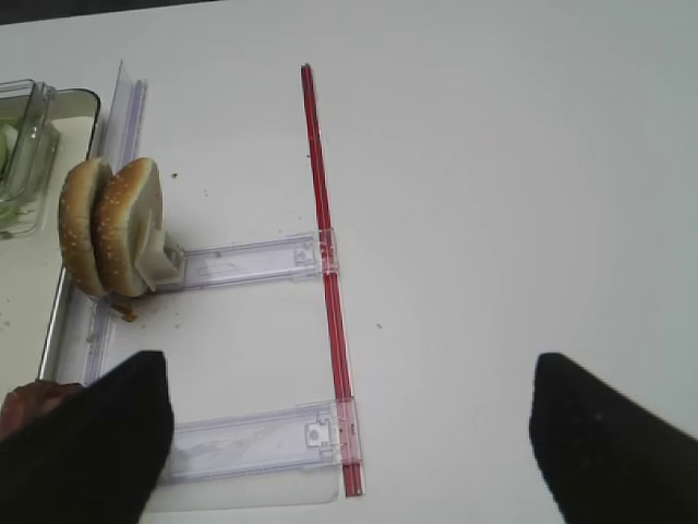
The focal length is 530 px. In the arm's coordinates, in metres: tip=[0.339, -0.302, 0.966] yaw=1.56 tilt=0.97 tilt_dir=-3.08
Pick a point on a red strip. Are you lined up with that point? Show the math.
Red strip: at (333, 299)
Where the gripper would land, going straight down: (386, 521)
Error right in the picture ≈ -0.034 m
Error up in the picture ≈ 0.141 m
Picture right, in the arm's axes = (cos(yaw), sin(yaw)) = (cos(1.56), sin(1.56)) = (0.011, 1.000)
Picture up, in the arm's axes = (-sin(yaw), cos(yaw)) = (-1.000, 0.011)
Move = error right × picture right + error up × picture up = -0.034 × (0.011, 1.000) + 0.141 × (-1.000, 0.011) = (-0.141, -0.032) m
Goal = tip + move = (0.339, -0.302) + (-0.141, -0.032) = (0.198, -0.334) m
Distance to move = √((-0.141)² + (-0.032)²) = 0.145 m
Lined up (within 0.02 m)? 0.145 ≥ 0.02, so no
